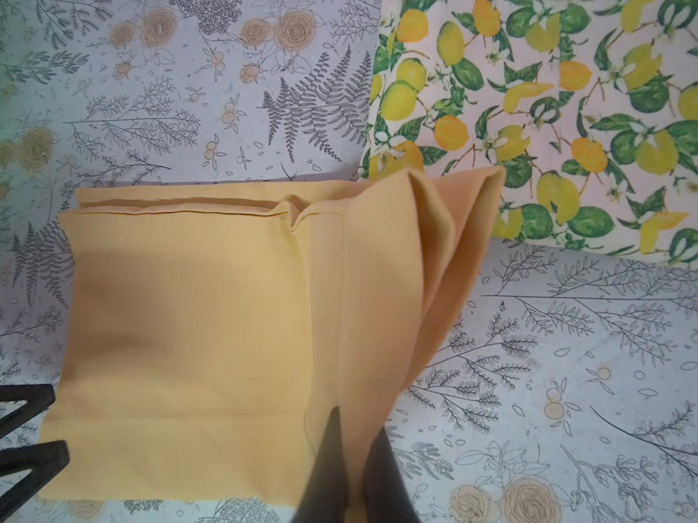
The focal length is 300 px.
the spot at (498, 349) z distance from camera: 8.7 inches.
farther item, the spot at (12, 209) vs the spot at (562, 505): The spot at (12, 209).
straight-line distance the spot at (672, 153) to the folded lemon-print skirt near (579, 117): 2.2 inches.
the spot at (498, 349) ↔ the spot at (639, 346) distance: 3.7 inches.
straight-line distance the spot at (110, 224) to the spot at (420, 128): 11.2 inches.
